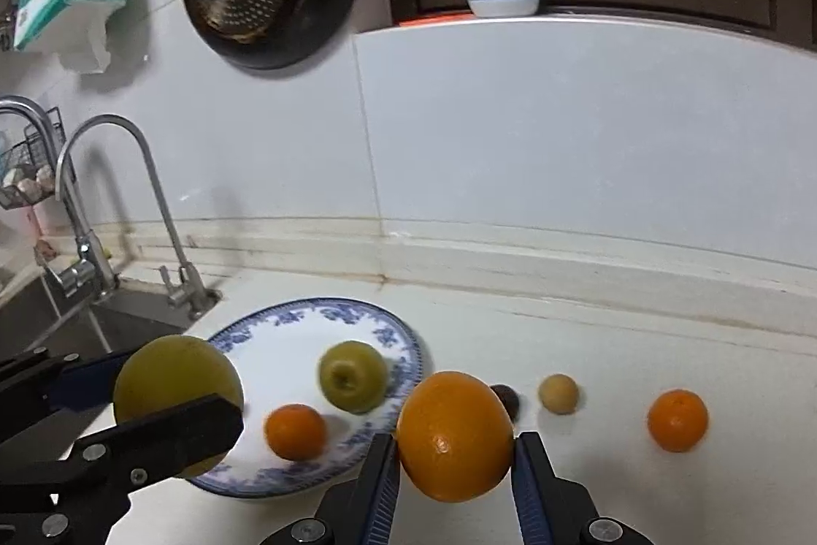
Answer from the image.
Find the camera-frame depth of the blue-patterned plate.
Roughly 37.7 centimeters.

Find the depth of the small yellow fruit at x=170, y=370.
Roughly 12.8 centimeters.

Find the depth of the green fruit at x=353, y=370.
Roughly 29.1 centimeters.

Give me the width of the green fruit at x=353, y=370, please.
Roughly 4.7 centimeters.

